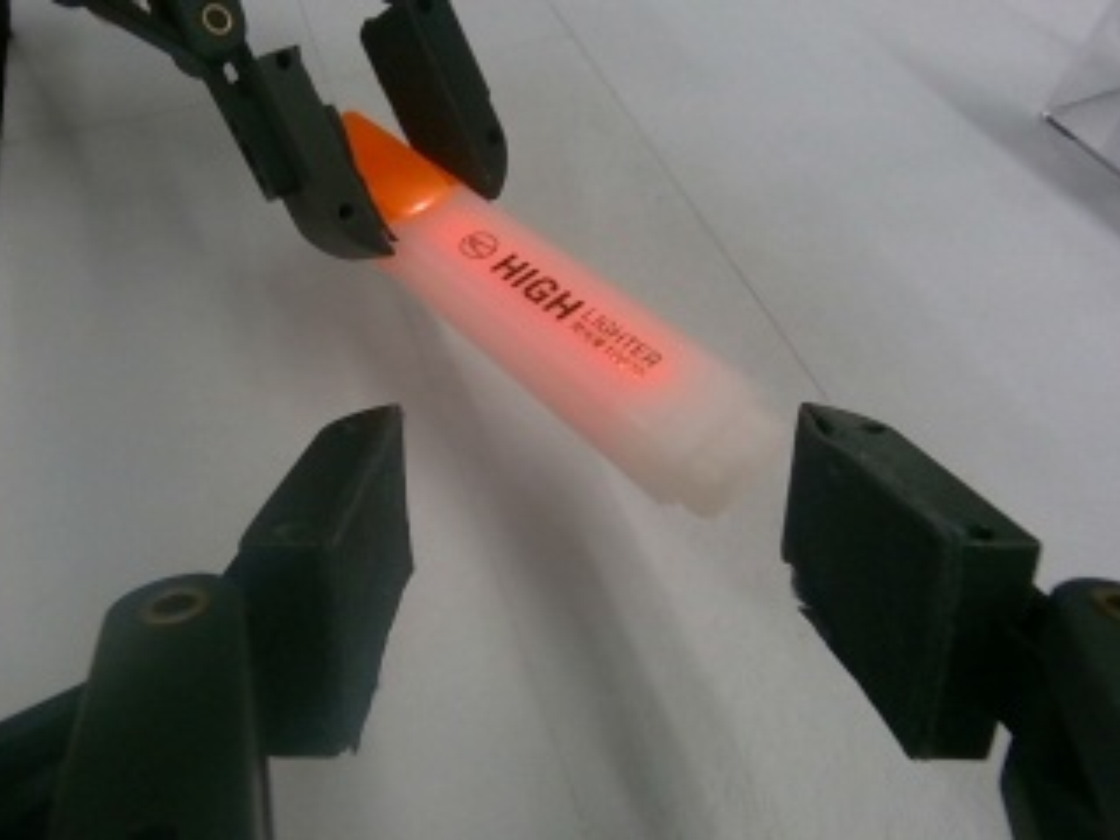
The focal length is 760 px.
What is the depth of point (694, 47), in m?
0.278
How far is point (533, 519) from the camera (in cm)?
17.1
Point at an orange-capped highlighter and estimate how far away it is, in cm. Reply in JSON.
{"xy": [659, 404], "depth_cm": 12.0}
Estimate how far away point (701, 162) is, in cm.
24.1
